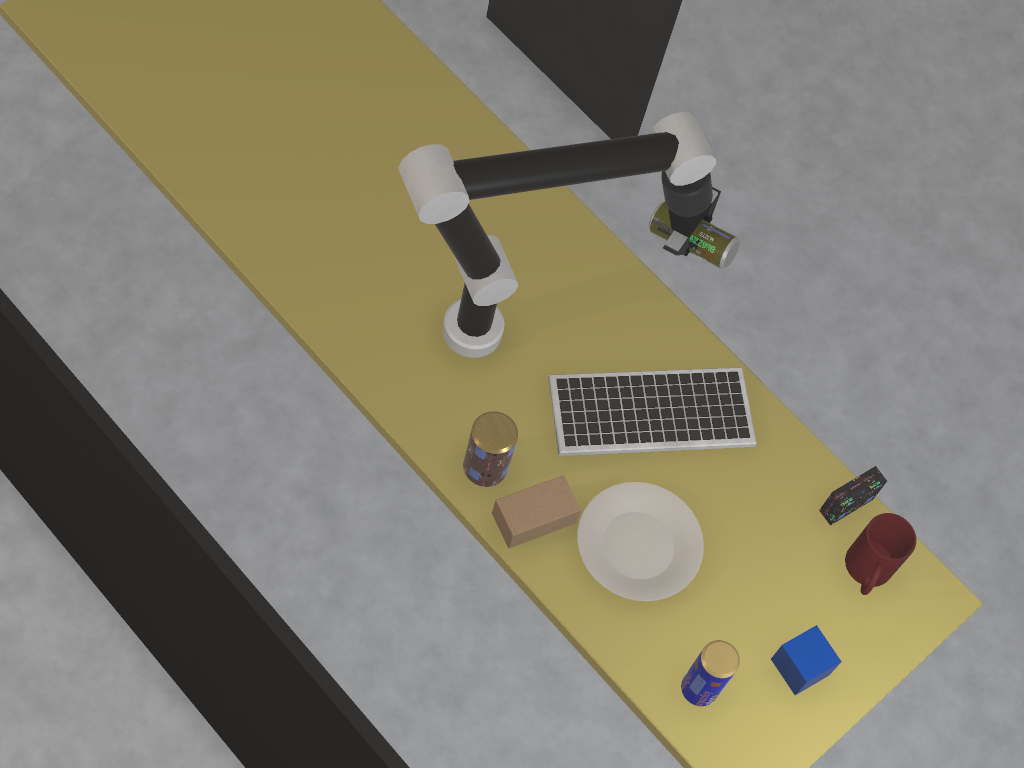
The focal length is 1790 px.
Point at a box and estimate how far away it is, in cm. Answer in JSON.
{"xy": [852, 495], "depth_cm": 260.0}
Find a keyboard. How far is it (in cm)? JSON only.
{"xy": [651, 411], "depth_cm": 268.0}
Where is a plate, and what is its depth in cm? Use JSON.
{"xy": [640, 541], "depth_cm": 259.5}
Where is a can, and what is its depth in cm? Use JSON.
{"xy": [710, 673], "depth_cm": 238.1}
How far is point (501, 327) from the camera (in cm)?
269.2
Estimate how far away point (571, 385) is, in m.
2.683
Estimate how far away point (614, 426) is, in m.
2.661
